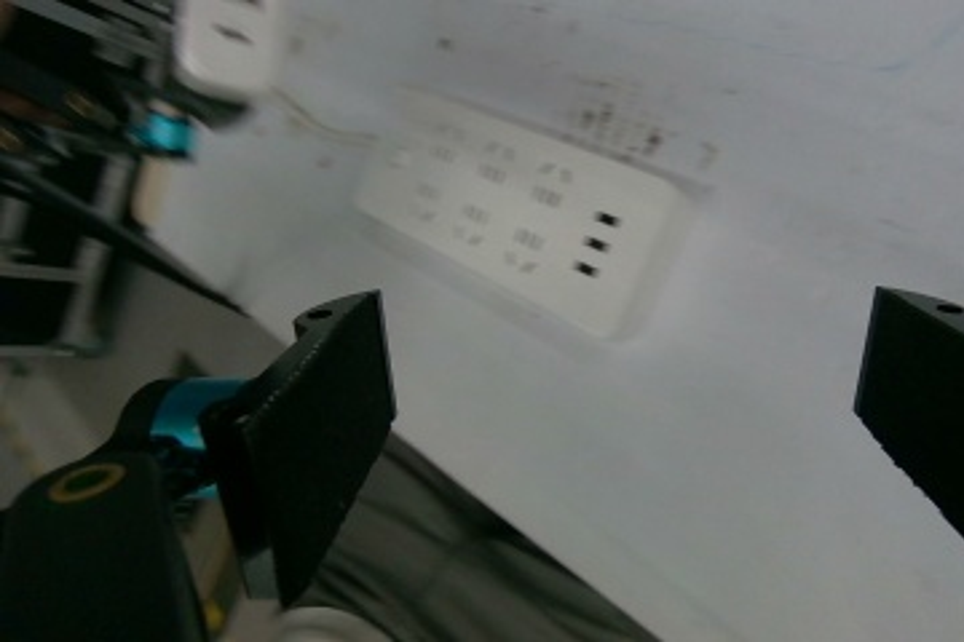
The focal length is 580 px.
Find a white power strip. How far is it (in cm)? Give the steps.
Location: (550, 218)
Endpoints: (487, 275), (556, 139)
Apparent span = sqrt((556 - 487)**2 + (275 - 139)**2) = 153 px
Real span ~ 8.5 cm
Depth = focal length * real span / apparent span = 580 * 8.5 / 153 = 32.2 cm
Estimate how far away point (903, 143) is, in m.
0.26
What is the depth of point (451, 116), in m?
0.36
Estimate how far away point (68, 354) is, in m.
1.94
